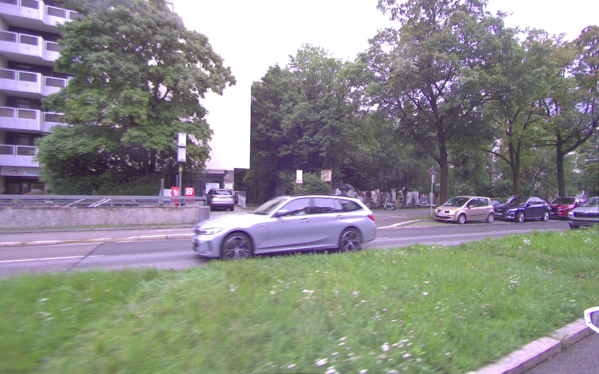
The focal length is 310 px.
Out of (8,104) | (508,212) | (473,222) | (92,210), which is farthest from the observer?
(8,104)

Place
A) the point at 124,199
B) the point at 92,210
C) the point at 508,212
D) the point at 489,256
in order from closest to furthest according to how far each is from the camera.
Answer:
the point at 489,256, the point at 92,210, the point at 124,199, the point at 508,212

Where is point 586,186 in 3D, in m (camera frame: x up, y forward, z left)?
(0.48, 49.52, -45.85)

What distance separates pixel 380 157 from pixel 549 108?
19.9 m

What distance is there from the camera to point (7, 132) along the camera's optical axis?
2513 cm

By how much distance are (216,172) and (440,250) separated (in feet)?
80.6

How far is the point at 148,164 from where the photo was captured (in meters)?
21.0

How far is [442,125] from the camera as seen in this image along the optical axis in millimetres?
22383

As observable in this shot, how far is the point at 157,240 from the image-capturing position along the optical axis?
31.8 ft

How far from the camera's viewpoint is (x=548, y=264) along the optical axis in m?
5.88

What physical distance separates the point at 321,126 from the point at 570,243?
66.4ft

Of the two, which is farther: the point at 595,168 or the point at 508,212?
the point at 595,168

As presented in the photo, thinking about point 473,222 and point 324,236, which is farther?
point 473,222

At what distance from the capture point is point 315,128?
31.7m

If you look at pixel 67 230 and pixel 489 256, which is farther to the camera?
pixel 67 230

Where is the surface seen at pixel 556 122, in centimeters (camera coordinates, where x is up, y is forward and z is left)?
(554, 2668, -2208)

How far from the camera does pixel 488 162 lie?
131 ft

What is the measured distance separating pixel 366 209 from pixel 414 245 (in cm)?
158

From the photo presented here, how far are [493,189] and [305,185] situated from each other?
90.2 feet

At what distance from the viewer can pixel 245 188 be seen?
53.7m

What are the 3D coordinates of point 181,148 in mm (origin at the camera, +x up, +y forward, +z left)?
(2098, 16558, 6474)

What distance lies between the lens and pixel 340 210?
7.58 m

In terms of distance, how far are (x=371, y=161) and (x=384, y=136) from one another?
3761mm
